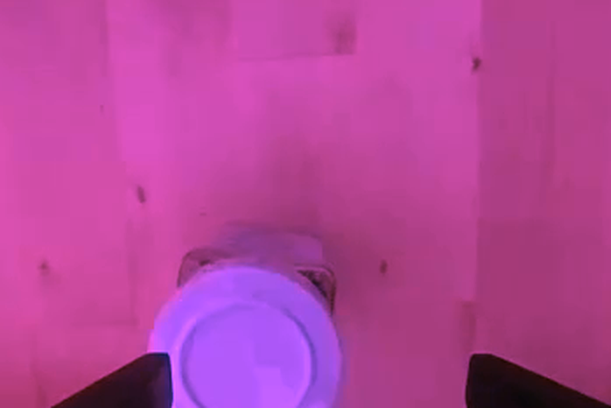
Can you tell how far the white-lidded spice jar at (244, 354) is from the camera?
Approximately 5.0 in.
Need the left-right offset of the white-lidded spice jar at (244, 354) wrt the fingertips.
Left 0.6 in.
